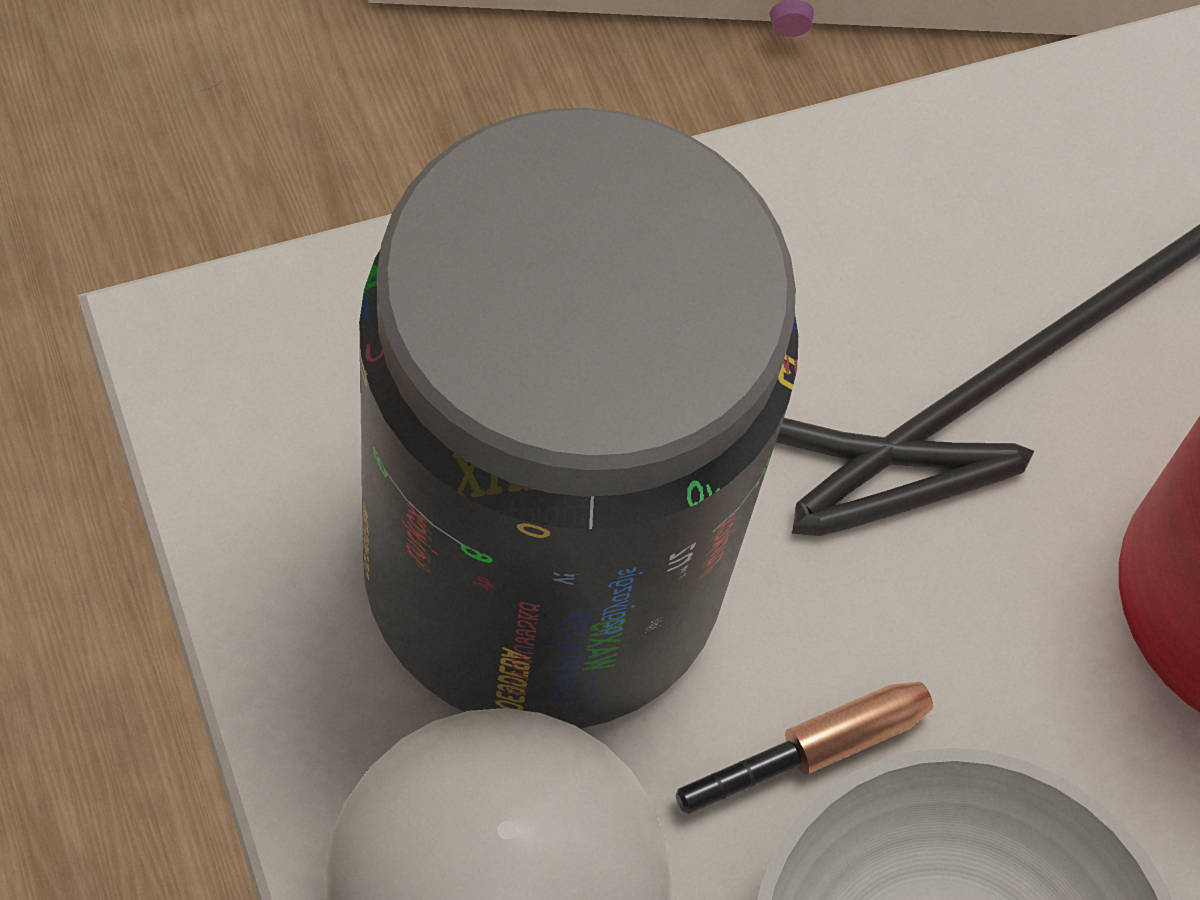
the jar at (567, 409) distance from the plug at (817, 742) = 0.14m.
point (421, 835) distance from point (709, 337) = 0.11m.
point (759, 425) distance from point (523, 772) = 0.08m.
